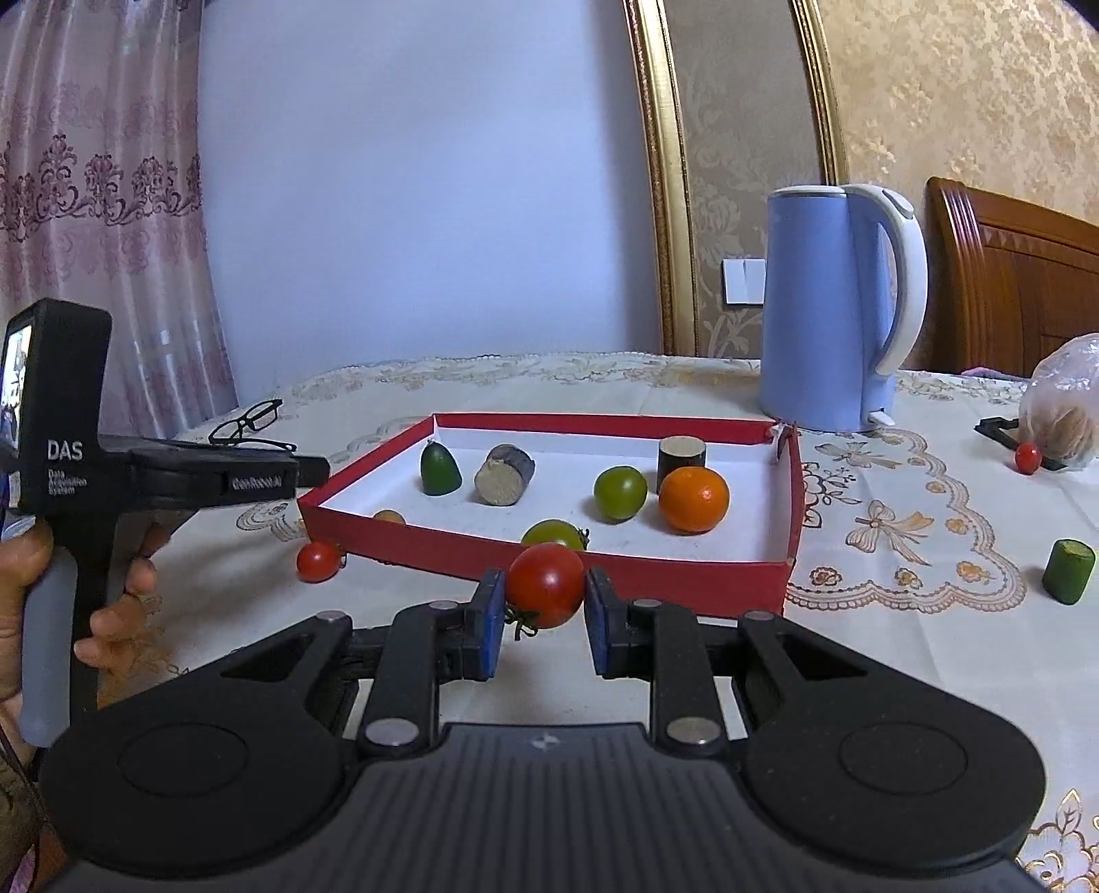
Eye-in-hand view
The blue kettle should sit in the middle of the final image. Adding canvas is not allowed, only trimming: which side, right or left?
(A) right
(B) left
(B)

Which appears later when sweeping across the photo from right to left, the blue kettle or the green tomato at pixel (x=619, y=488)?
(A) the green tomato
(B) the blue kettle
(A)

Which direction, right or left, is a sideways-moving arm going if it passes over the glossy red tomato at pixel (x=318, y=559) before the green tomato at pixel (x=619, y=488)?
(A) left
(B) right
(B)

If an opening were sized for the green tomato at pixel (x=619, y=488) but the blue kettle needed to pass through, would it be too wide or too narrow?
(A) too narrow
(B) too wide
(A)

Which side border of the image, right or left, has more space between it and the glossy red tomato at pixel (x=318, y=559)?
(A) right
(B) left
(A)

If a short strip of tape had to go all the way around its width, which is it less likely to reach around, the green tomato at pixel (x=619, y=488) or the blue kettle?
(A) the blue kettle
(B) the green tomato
(A)

